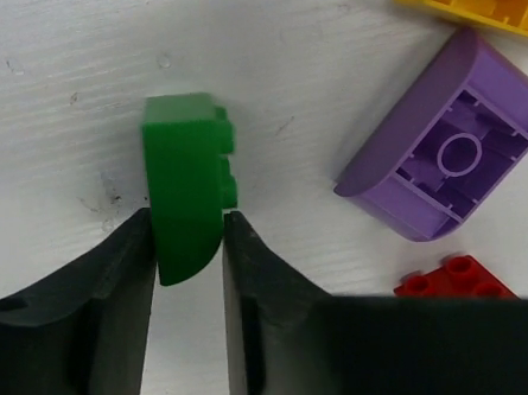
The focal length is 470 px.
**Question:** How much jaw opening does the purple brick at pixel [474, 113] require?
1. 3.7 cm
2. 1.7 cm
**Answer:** 1. 3.7 cm

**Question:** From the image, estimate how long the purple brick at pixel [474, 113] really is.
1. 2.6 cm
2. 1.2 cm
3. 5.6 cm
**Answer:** 3. 5.6 cm

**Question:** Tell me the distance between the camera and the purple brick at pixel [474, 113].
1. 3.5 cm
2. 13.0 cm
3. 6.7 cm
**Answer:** 2. 13.0 cm

